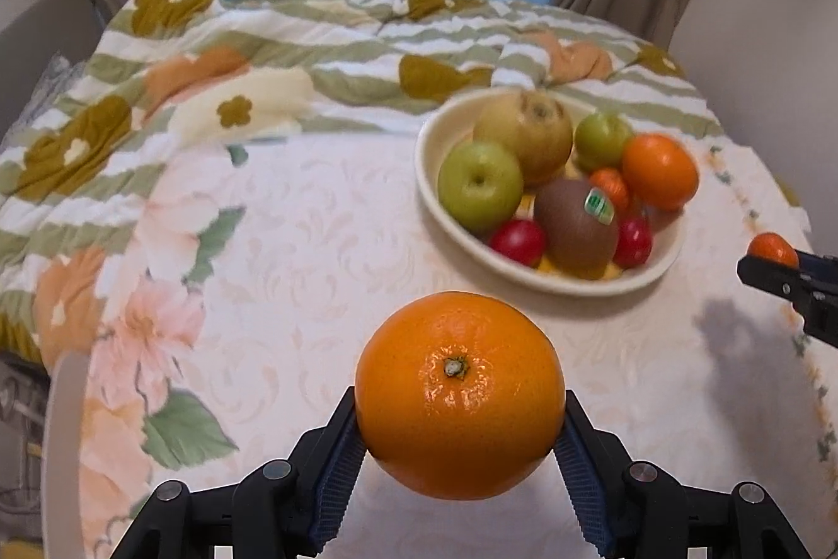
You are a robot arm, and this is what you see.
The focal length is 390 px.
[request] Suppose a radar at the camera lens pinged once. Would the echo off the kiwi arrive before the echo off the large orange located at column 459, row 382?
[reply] no
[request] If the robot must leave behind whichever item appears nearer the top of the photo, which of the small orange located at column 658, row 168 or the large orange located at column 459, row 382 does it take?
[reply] the large orange
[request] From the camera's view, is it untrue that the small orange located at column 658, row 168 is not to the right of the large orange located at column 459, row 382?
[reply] yes
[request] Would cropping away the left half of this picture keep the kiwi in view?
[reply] yes
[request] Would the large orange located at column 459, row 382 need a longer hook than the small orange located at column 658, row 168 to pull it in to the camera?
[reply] no
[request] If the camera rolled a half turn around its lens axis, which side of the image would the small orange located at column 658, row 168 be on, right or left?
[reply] left
